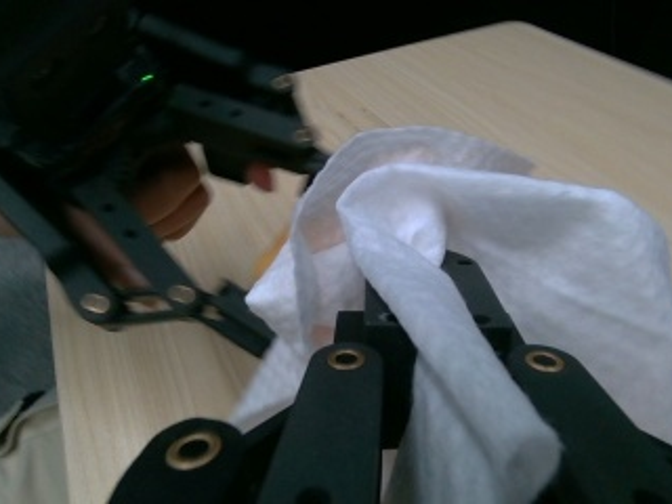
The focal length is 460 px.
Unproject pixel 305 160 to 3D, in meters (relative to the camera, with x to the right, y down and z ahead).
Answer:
(-0.011, -0.033, 0.166)

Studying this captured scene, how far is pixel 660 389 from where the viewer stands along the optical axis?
9.2 centimetres

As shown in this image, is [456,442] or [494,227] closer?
[456,442]

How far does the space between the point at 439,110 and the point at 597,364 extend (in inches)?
14.70

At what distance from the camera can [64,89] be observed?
0.145 meters

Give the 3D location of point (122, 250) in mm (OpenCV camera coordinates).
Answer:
(-63, 0, 142)

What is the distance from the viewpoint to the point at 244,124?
0.525 feet

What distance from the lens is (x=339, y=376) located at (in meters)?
0.067

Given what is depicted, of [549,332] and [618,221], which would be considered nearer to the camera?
[618,221]

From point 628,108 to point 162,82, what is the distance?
0.435m

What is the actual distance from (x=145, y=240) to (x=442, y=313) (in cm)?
10.2

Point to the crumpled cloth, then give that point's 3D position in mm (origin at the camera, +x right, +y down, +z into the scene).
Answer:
(513,274), at (46, 6, 116)

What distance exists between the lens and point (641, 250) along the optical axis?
0.091 metres

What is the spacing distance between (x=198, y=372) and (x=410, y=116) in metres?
0.302

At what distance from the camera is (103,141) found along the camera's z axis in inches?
5.97

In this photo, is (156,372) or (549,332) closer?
(549,332)

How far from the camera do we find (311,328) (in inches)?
4.28

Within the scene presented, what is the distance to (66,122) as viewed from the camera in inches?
5.77
